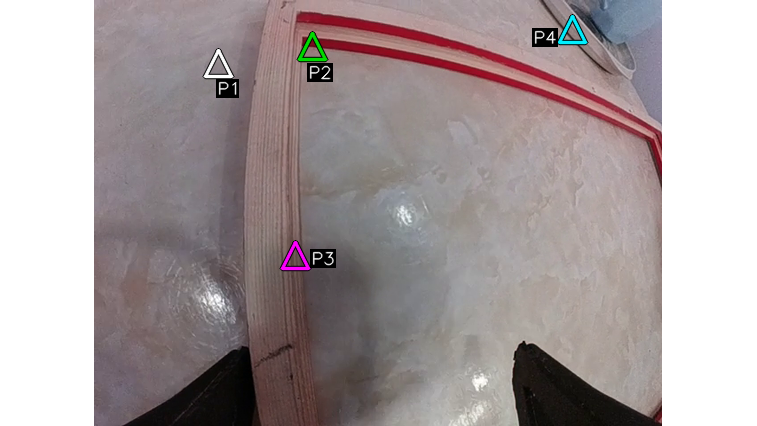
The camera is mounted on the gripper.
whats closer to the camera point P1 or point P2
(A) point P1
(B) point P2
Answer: (A)
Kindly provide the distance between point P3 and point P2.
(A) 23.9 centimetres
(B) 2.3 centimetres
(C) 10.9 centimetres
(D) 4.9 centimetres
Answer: (C)
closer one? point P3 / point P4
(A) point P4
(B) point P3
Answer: (B)
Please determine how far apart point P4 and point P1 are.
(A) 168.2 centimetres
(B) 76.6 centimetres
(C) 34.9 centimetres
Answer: (C)
